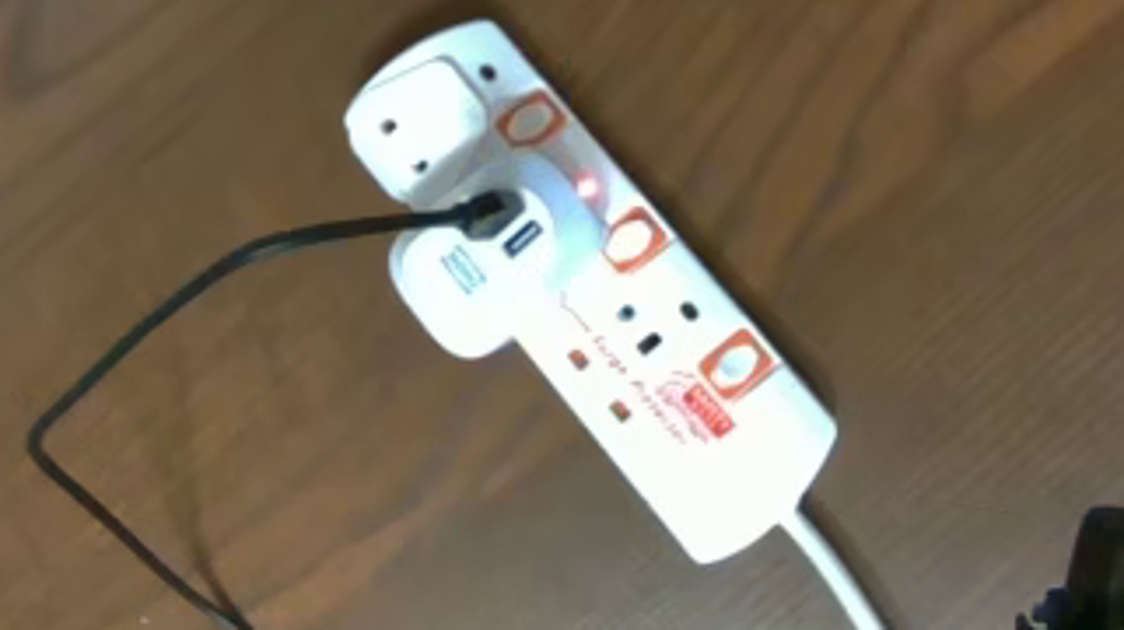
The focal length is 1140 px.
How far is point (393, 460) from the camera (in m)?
0.435
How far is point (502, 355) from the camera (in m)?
0.425
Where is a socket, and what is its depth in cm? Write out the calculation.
Location: (593, 288)
Opposite edges: (376, 79), (768, 526)
Apparent span = sqrt((768 - 376)^2 + (526 - 79)^2) = 595 px
True span ≈ 20.4 cm
Depth = focal length * true span / apparent span = 1140 * 20.4 / 595 = 39.1 cm
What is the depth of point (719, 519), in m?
0.377
